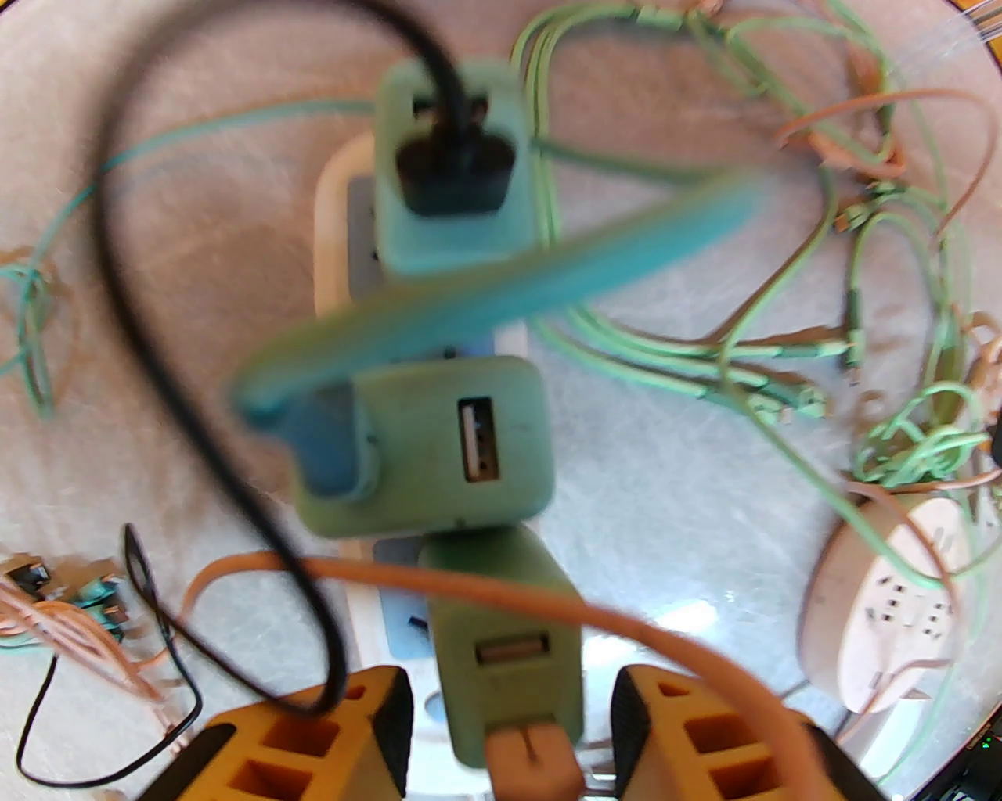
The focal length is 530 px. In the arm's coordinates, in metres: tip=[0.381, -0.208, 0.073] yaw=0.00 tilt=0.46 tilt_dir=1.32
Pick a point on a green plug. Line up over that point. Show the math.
Green plug: at (506, 626)
Going straight down, the gripper lands at: (468, 660)
Error right in the picture ≈ 0.005 m
Error up in the picture ≈ 0.013 m
Picture right, in the arm's axes = (cos(yaw), sin(yaw)) = (cos(0.00), sin(0.00)) = (1.000, 0.000)
Picture up, in the arm's axes = (-sin(yaw), cos(yaw)) = (0.000, 1.000)
Move = error right * picture right + error up * picture up = 0.005 * (1.000, 0.000) + 0.013 * (0.000, 1.000) = (0.005, 0.013) m
Target = tip + move = (0.381, -0.208) + (0.005, 0.013) = (0.386, -0.195) m
Length of the move = sqrt(0.005^2 + 0.013^2) = 0.014 m
Lined up before the move (within 0.02 m)? 0.014 < 0.02, so yes
